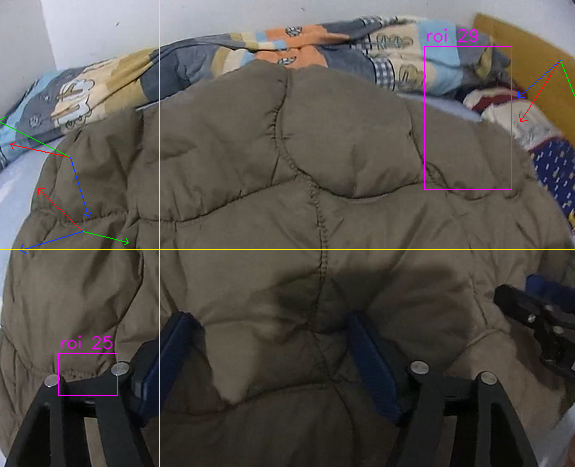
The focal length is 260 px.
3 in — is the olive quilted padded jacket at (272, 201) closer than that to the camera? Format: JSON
{"value": false}
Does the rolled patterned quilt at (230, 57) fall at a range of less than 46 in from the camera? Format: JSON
{"value": true}
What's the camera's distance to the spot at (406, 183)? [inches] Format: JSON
{"value_in": 5.2}
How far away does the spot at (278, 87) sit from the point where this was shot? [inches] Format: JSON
{"value_in": 5.3}
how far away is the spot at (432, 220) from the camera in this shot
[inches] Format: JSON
{"value_in": 4.7}
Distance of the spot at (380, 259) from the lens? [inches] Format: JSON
{"value_in": 4.4}
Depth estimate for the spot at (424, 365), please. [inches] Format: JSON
{"value_in": 2.7}
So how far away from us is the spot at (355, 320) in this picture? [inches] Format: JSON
{"value_in": 3.9}
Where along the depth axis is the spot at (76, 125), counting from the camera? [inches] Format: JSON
{"value_in": 18.1}
